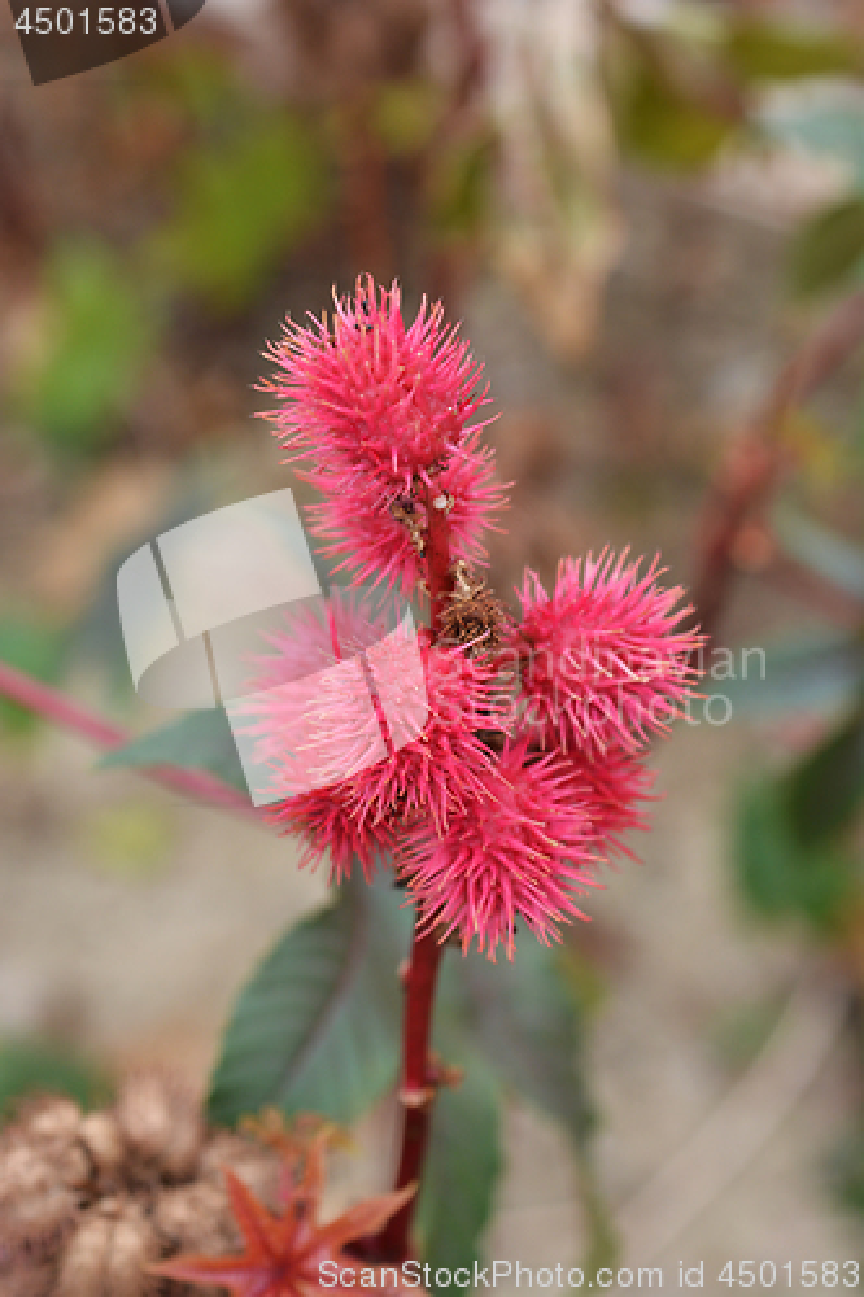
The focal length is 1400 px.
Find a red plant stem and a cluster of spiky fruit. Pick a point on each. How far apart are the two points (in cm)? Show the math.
Red plant stem: pixel (421, 950), depth ≈ 21.2 cm
Cluster of spiky fruit: pixel (483, 667), depth ≈ 19.6 cm
Gap in the image plane ≈ 4.4 cm
Depth gap = 21.2 - 19.6 = 1.6 cm
Distance = √(gap in the image plane² + depth gap²) = √(4.4² + 1.6²) = 4.7 cm
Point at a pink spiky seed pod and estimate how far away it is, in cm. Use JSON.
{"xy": [385, 431], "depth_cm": 18.7}
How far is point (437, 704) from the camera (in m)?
0.190
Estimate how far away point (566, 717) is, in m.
0.203
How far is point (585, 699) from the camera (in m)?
0.197
